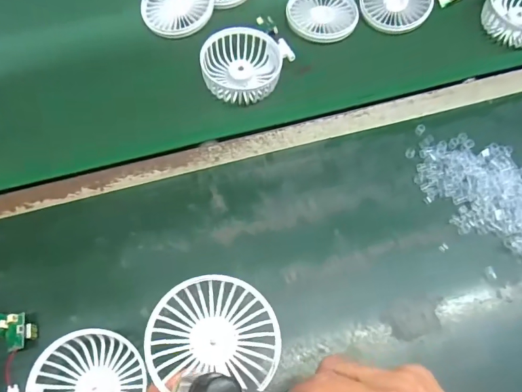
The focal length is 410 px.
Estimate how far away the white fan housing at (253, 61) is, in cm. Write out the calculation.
Opposite edges: (199, 57), (295, 57)
Real size: about 10.8 cm
Apparent size = 295 - 199 = 96 px
Distance from the camera = focal length * real size / apparent size = 410 * 10.8 / 96 = 46.1 cm
